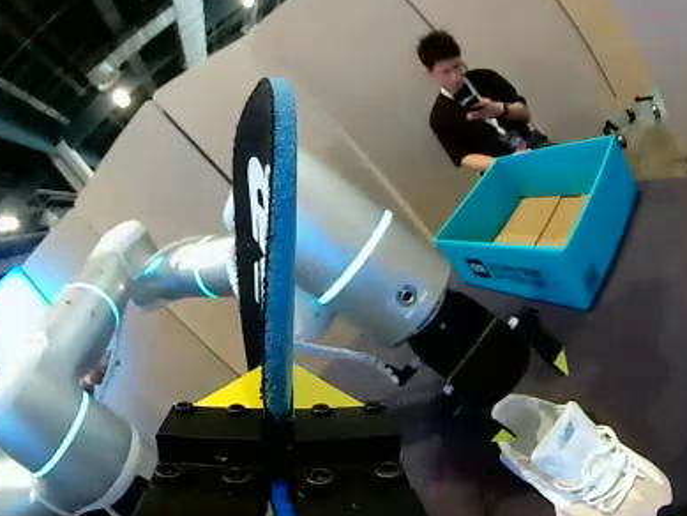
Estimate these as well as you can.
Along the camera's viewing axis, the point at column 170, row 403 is 1.88 m out.
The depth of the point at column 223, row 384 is 2.02 m.
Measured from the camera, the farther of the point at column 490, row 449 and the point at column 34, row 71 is the point at column 34, row 71.
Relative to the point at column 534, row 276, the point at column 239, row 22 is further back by 4.49 m.
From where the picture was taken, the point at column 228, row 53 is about 1.59 m away.
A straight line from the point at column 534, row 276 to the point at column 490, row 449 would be 0.30 m long.
